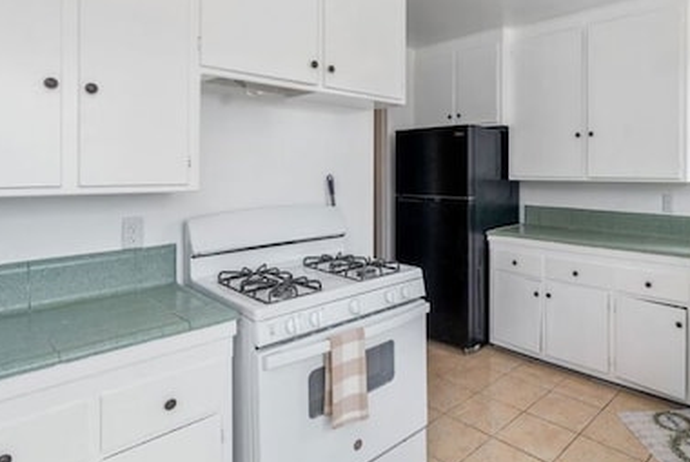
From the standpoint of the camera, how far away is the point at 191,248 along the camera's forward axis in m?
2.06

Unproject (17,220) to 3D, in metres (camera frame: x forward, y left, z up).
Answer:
(1.81, 1.08, 0.05)

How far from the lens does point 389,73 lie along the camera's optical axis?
226cm

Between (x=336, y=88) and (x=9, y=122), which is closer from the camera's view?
(x=9, y=122)

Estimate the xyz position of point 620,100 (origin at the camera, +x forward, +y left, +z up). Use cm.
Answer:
(270, -176, 83)

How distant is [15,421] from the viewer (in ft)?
4.37

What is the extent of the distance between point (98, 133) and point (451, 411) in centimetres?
217

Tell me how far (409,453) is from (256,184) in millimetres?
1370

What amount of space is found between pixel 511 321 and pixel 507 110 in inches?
60.8

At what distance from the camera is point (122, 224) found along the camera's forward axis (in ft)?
6.54

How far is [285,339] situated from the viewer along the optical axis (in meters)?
1.68

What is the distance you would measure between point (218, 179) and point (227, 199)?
0.10 metres

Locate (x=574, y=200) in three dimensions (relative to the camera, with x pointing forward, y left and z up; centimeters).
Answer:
(331, -173, 22)

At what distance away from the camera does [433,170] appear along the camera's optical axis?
11.2 ft

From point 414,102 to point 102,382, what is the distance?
10.6ft

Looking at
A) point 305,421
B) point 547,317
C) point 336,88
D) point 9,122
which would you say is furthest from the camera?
point 547,317

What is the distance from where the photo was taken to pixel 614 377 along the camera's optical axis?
272cm

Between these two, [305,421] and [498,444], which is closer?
[305,421]

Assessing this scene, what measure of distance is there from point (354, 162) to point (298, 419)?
4.65ft

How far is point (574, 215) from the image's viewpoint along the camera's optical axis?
3292 millimetres

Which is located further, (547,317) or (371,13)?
(547,317)

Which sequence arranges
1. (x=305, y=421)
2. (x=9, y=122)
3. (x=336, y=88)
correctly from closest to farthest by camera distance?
(x=9, y=122)
(x=305, y=421)
(x=336, y=88)

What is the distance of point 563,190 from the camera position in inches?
132
